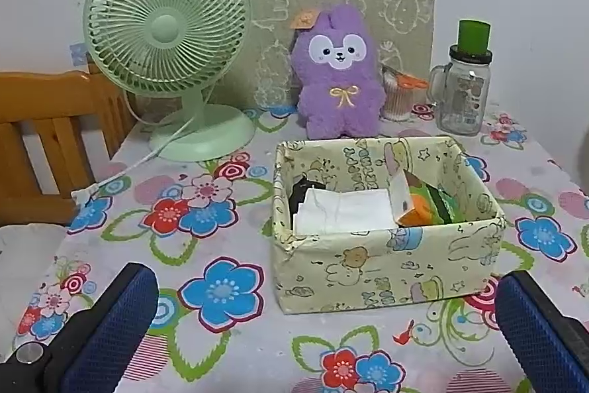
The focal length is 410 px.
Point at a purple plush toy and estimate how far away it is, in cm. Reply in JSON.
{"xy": [335, 59], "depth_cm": 61.8}
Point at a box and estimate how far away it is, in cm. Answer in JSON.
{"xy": [423, 262], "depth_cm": 32.2}
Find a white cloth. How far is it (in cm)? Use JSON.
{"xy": [327, 212], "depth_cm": 34.4}
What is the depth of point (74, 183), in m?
0.752
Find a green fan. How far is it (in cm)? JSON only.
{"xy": [166, 11], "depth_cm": 43.2}
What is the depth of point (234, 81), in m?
0.725
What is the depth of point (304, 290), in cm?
32.4
